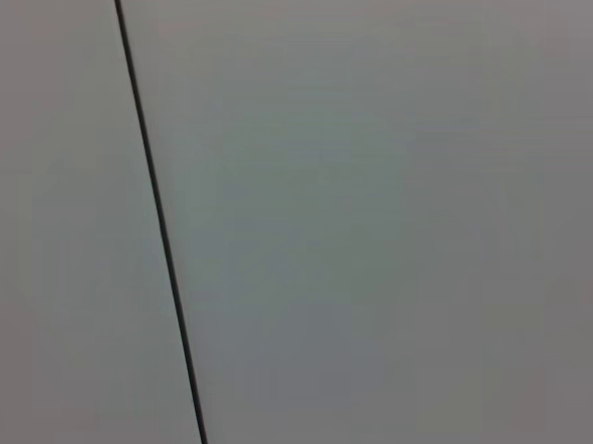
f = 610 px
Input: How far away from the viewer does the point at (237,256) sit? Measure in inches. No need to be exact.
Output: Looks like 13 inches.
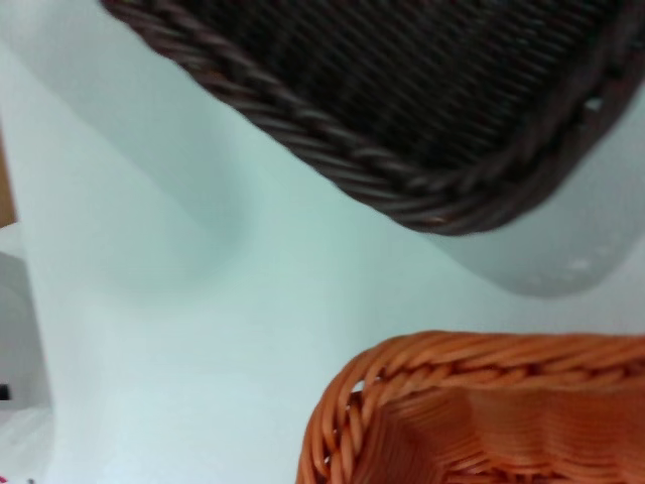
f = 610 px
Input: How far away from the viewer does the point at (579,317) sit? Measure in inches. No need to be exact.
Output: Looks like 10 inches.
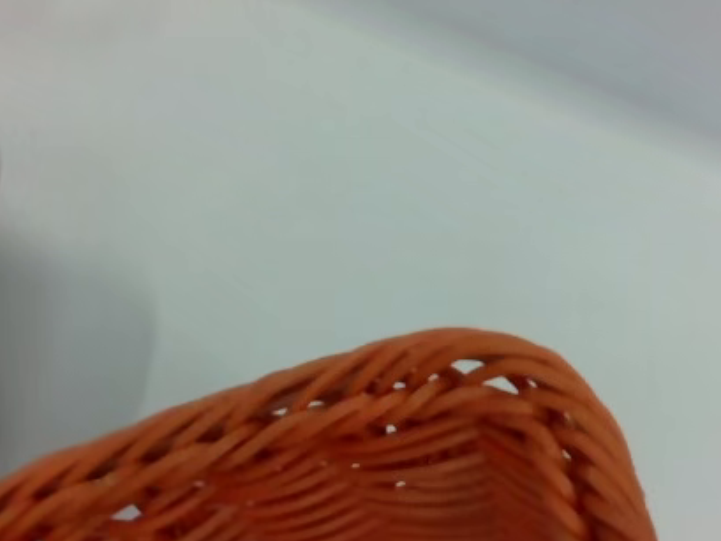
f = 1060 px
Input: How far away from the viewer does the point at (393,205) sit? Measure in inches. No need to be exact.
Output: Looks like 18 inches.
